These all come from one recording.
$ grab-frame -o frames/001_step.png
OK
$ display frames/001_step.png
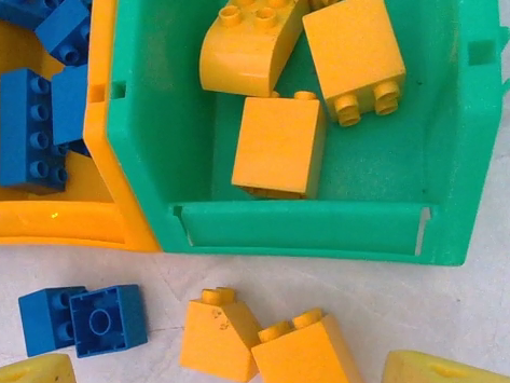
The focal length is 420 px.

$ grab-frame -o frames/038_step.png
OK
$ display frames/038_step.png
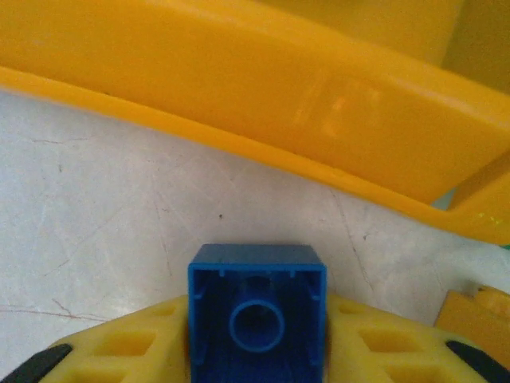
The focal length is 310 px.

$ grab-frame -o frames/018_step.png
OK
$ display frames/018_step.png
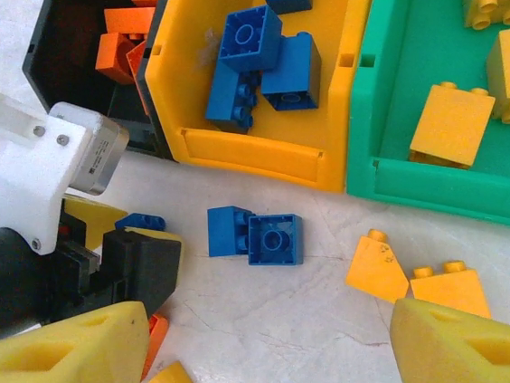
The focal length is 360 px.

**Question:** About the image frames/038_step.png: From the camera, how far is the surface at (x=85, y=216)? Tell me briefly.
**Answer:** 0.094 m from the camera.

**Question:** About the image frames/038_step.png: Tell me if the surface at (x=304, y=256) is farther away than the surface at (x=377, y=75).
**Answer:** Yes.

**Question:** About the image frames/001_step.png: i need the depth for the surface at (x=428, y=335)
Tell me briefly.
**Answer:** 0.181 m.

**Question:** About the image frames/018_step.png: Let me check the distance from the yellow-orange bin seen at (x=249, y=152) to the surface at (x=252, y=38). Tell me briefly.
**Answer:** ~0.069 m

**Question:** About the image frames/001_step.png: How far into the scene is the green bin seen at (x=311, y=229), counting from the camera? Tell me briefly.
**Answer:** Depth: 0.161 m.

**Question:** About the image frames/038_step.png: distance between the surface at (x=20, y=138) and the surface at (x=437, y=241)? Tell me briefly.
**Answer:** 0.128 m

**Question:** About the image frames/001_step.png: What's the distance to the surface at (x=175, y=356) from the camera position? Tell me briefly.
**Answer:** Estimated at 0.212 m.

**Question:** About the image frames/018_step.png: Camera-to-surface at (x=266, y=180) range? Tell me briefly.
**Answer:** 0.258 m from the camera.

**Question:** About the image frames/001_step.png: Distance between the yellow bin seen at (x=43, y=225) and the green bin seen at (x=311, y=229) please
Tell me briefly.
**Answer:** Estimated: 0.129 m.

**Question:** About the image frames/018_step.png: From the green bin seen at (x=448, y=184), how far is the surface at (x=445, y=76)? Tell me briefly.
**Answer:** 0.085 m or so.

